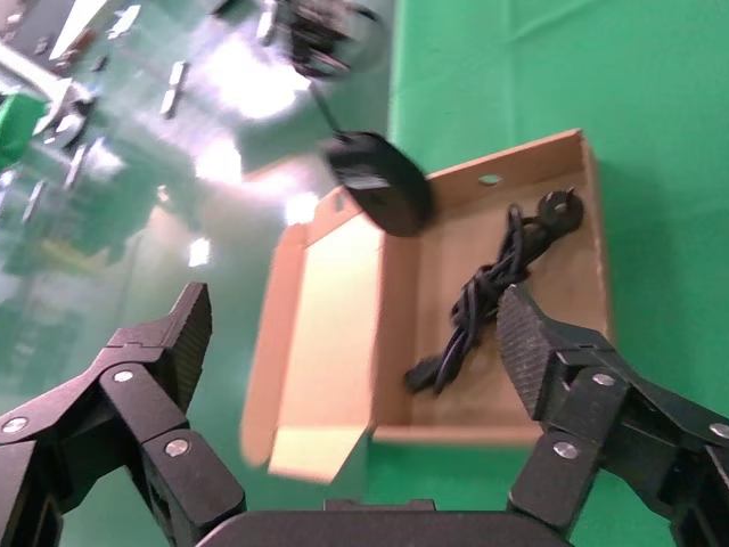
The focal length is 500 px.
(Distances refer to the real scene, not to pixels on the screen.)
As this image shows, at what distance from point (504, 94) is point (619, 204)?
0.566 feet

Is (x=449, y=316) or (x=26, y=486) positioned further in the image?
(x=449, y=316)

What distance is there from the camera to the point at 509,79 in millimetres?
504

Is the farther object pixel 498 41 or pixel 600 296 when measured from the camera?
pixel 498 41

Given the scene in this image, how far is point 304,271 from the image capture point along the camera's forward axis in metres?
0.571

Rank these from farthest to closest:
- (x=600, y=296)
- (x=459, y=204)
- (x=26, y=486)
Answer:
1. (x=459, y=204)
2. (x=600, y=296)
3. (x=26, y=486)

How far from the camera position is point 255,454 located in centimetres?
51.6

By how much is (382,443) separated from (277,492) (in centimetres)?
106.6

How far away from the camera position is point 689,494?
0.329 feet

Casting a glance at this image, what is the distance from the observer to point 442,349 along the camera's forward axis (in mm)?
441

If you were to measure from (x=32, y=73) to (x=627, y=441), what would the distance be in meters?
5.100

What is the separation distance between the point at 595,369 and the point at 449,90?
0.484 meters

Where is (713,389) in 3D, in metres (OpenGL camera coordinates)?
(0.216, -0.072, -0.323)

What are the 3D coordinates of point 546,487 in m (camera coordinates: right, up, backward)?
(0.029, -0.034, -0.081)

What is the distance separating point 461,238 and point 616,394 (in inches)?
14.62

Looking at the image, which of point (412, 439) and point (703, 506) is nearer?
point (703, 506)

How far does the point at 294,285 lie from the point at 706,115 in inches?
15.91

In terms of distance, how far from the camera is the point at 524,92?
0.487 meters

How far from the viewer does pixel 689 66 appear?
406 mm

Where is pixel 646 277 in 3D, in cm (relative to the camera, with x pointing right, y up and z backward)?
(19.9, -0.3, -36.7)

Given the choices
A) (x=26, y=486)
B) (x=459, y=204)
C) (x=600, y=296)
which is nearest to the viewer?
(x=26, y=486)

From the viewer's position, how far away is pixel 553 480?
83 millimetres

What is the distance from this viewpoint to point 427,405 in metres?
0.430
